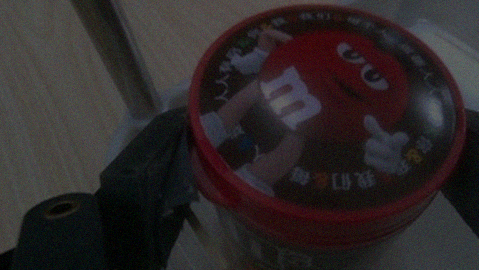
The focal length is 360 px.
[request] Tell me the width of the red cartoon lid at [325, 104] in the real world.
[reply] 6.4 cm
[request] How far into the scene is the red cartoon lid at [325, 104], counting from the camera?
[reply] 8.1 cm
